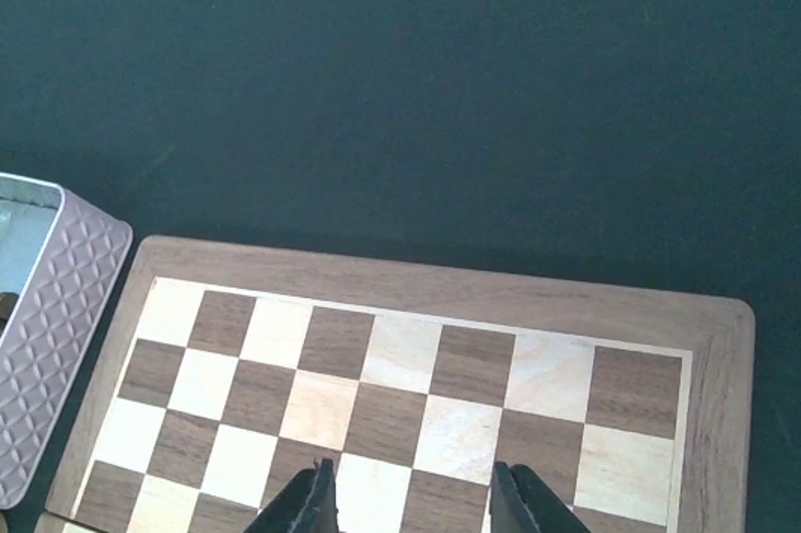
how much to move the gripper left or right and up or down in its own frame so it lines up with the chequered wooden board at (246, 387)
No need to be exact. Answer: The gripper should go 7 centimeters to the left and 8 centimeters down.
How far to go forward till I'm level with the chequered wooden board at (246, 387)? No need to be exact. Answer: About 15 centimeters along the axis.
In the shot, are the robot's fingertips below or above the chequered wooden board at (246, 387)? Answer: The robot's fingertips appear below the chequered wooden board at (246, 387) in the shot.
